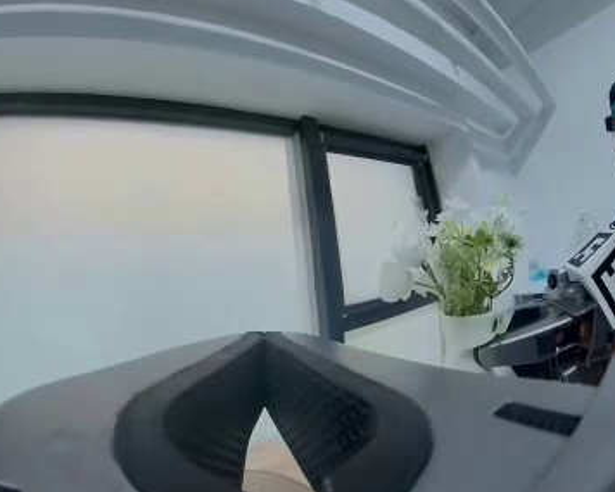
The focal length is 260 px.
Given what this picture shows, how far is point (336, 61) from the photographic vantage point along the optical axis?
36.07 inches

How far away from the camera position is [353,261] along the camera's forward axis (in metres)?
1.199

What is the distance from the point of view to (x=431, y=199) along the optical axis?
5.128 feet

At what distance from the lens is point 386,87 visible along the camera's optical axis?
101.8 centimetres

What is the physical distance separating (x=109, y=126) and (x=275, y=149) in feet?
2.244

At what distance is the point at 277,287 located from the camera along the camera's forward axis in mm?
1017

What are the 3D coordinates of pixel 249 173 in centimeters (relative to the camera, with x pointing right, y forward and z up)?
(-22.9, 100.2, 29.1)

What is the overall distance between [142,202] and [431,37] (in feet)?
4.362

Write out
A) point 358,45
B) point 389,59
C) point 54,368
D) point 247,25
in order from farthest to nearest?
point 389,59 > point 358,45 > point 247,25 > point 54,368

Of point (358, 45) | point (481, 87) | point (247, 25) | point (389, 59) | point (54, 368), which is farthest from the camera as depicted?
point (481, 87)

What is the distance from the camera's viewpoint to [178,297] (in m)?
0.808

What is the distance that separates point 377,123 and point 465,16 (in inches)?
26.72

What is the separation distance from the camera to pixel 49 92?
52.6 centimetres

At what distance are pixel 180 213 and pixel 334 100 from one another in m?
0.760

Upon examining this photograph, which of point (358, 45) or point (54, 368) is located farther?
point (358, 45)

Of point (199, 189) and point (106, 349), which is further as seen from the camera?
point (199, 189)

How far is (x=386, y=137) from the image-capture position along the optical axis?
54.86 inches

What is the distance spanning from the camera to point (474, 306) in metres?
0.246

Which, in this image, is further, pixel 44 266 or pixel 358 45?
pixel 358 45

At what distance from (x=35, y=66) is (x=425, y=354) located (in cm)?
214.6

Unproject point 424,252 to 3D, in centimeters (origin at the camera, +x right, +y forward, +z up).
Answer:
(11.7, 26.1, -0.9)

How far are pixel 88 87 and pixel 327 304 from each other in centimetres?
118.2

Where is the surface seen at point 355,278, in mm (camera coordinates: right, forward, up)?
(213, 1195, -148)
